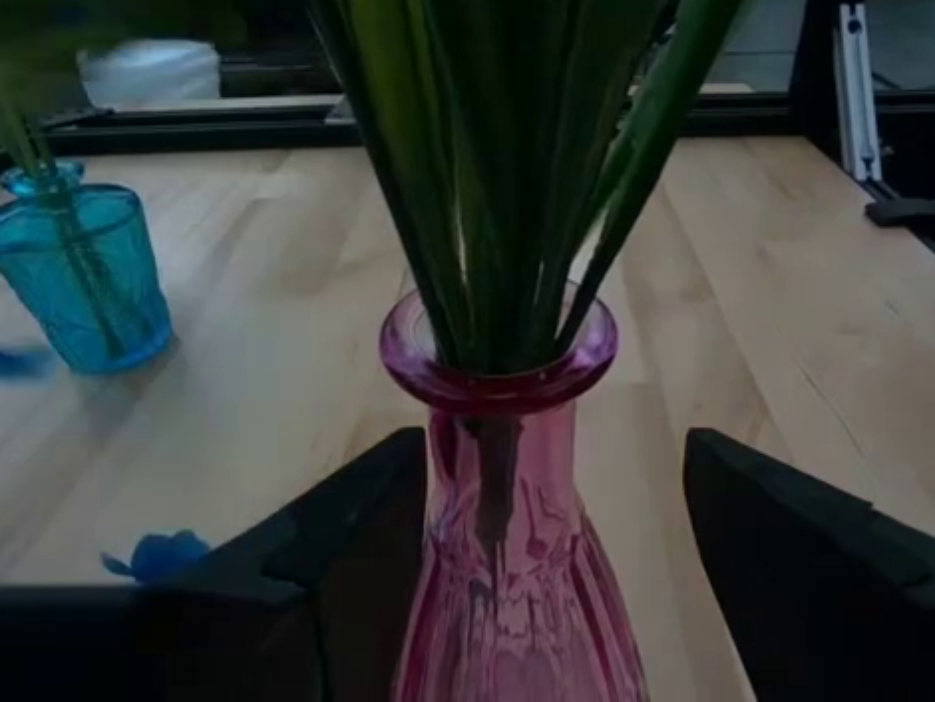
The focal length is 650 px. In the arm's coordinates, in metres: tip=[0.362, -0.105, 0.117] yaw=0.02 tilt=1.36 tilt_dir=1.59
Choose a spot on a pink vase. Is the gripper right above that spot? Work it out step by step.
Pink vase: at (502, 524)
Spot straight below the gripper: (565, 462)
Gap right in the picture: about -0.011 m
Gap up in the picture: about -0.005 m
Picture right, in the arm's axes = (cos(yaw), sin(yaw)) = (cos(0.02), sin(0.02)) = (1.000, 0.020)
Picture up, in the arm's axes = (-sin(yaw), cos(yaw)) = (-0.020, 1.000)
Move = gap right * picture right + gap up * picture up = -0.011 * (1.000, 0.020) + (-0.005) * (-0.020, 1.000) = (-0.011, -0.005) m
Goal = tip + move = (0.362, -0.105) + (-0.011, -0.005) = (0.351, -0.110) m
Length of the move = sqrt((-0.011)^2 + (-0.005)^2) = 0.012 m
Lined up (within 0.02 m)? 0.012 < 0.02, so yes
